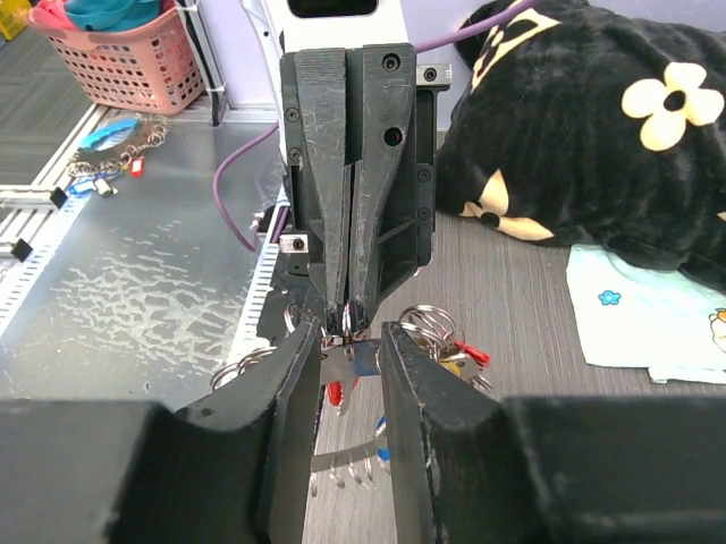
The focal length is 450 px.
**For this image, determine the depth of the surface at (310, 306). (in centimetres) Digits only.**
61

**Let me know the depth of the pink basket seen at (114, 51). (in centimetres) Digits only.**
78

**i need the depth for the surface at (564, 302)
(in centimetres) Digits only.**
59

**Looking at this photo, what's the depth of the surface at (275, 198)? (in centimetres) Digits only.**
74

